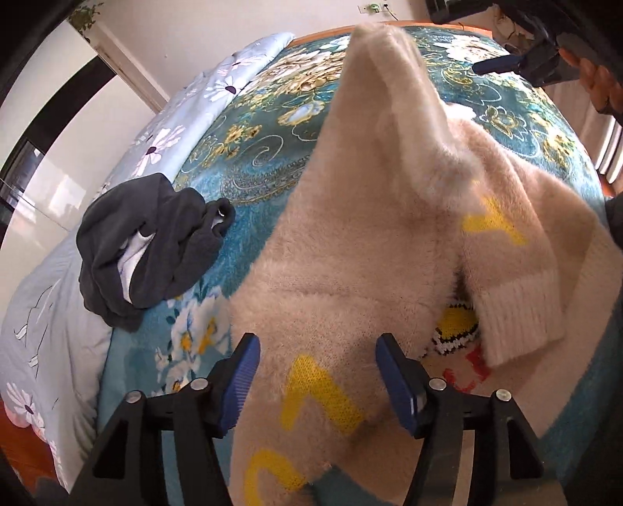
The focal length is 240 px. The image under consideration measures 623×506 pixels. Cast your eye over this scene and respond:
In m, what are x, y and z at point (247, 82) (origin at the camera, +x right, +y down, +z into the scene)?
(-0.205, -0.570, 0.537)

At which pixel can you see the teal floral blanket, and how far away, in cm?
[249, 156], 34.5 cm

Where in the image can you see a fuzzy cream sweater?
[351,241]

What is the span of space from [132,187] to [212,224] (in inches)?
6.22

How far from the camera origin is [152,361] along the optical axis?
0.269m

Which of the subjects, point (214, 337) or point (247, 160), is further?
point (247, 160)

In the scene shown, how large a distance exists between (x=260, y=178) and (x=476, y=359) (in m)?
0.320

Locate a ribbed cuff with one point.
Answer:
(518, 311)

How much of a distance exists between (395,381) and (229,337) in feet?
0.646

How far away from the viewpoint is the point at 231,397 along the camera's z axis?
73mm

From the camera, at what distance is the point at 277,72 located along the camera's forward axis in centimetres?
50.3

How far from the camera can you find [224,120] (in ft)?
1.501

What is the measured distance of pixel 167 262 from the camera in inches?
10.04

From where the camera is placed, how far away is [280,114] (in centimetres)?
37.0

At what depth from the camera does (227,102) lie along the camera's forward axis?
1.627 feet

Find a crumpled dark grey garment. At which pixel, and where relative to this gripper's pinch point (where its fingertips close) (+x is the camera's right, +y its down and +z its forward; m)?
(148, 241), offset (-0.209, -0.072, 0.118)

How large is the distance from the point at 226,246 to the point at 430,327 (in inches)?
9.54

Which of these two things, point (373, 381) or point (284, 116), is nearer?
point (373, 381)

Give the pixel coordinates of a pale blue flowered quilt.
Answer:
(47,331)

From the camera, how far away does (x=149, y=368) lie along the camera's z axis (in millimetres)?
267

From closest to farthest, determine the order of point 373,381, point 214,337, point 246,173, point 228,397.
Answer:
point 228,397 < point 373,381 < point 214,337 < point 246,173

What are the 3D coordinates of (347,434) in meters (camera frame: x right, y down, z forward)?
(0.021, 0.109, 0.132)
